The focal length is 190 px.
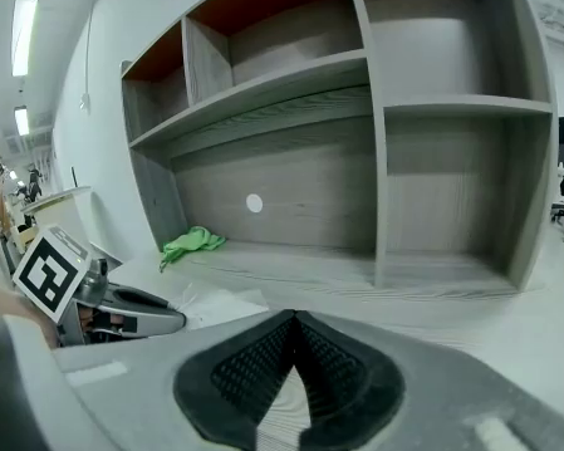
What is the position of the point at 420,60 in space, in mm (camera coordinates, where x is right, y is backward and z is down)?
(228, -208, -283)

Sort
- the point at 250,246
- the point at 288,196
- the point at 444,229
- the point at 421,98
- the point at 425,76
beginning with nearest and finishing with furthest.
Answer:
the point at 421,98, the point at 425,76, the point at 444,229, the point at 288,196, the point at 250,246

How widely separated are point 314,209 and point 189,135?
395 mm

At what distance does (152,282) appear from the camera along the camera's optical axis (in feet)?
1.349

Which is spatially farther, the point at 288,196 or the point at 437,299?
the point at 288,196

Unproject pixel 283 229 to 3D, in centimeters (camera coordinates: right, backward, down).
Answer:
(0.3, -47.2, 0.9)

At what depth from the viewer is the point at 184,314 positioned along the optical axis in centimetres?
21.9

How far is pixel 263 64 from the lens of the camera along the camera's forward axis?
1.094 ft

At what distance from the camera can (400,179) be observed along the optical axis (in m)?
0.305

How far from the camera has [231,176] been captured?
0.482 meters

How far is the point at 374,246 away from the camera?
378 millimetres

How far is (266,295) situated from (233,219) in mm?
283

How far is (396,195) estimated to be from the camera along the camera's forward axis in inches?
12.55

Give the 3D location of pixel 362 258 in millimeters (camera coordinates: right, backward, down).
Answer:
(164, -365, 68)

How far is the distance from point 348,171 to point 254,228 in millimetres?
287

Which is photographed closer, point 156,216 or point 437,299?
point 437,299

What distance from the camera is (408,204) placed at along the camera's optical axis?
315 mm

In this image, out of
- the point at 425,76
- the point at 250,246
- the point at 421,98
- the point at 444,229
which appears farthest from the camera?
the point at 250,246

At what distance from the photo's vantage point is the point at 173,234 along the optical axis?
592mm

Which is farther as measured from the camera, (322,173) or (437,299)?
(322,173)

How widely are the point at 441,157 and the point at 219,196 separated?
0.536 meters

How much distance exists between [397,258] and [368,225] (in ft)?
0.295

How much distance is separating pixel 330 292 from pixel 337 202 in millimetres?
184
